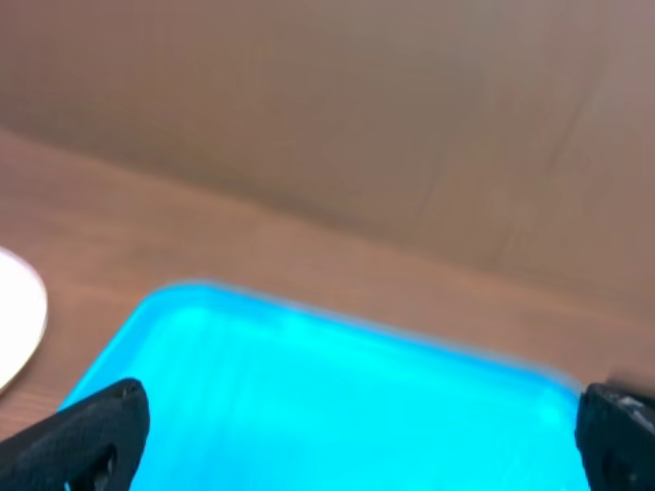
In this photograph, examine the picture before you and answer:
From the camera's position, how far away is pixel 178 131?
59.0cm

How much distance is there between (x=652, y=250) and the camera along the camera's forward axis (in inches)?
24.85

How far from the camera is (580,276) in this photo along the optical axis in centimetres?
66.1

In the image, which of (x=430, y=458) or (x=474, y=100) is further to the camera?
(x=474, y=100)

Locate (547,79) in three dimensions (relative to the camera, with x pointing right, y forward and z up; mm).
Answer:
(269, 518, 203)

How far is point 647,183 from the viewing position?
578mm

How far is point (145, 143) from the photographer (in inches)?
23.75

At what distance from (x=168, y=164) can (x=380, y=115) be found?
291 mm

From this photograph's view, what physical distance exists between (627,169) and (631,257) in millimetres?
151

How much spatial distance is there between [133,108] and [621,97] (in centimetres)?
61.6

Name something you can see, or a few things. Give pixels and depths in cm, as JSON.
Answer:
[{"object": "tray", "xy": [333, 382], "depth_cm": 35.8}]

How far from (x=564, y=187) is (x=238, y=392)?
0.509 meters

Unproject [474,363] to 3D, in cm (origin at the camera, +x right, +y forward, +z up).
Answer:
(14.0, 41.2, -11.3)

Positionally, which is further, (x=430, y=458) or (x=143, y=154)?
(x=143, y=154)

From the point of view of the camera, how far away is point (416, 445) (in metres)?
0.322

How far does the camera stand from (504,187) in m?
0.593

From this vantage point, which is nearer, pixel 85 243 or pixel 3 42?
pixel 85 243

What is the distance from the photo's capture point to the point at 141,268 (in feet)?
1.390
